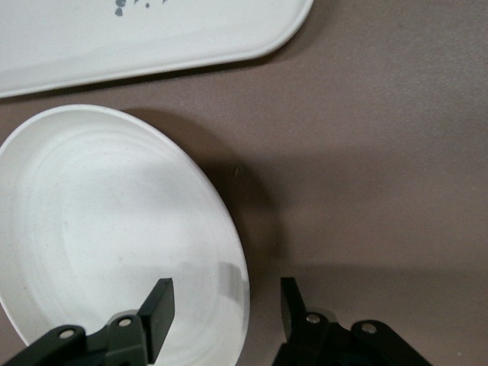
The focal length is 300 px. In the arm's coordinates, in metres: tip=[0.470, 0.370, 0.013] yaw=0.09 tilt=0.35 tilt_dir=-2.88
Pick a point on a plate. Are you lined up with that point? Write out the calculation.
Plate: pixel (109, 211)
Spot straight below the gripper: (229, 287)
Gap right in the image ≈ -0.088 m
Gap up in the image ≈ 0.036 m
Image right, in the arm's axes = (cos(yaw), sin(yaw)) = (cos(0.09), sin(0.09)) = (0.996, 0.090)
Image up, in the arm's axes = (-sin(yaw), cos(yaw)) = (-0.090, 0.996)
Move = gap right * image right + gap up * image up = -0.088 * (0.996, 0.090) + 0.036 * (-0.090, 0.996) = (-0.091, 0.028) m
New position = tip + move = (0.470, 0.370) + (-0.091, 0.028) = (0.379, 0.398) m
Distance to move = sqrt((-0.091)^2 + 0.028^2) = 0.095 m
Lined up (within 0.02 m)? 0.095 >= 0.02, so no
